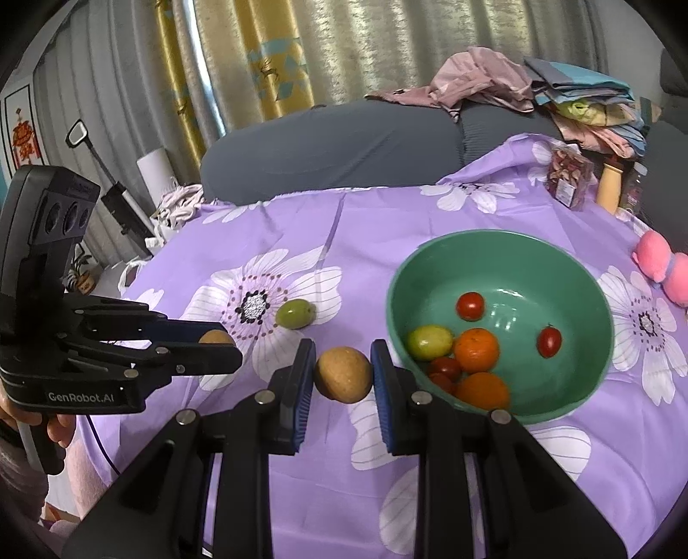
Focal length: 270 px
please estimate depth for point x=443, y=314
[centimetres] 26.9
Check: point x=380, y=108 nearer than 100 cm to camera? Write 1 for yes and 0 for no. 1
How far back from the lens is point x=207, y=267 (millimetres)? 441
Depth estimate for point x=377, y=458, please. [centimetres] 15.6
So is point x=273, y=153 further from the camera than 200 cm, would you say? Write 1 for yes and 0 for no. 0
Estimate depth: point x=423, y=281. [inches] 10.2
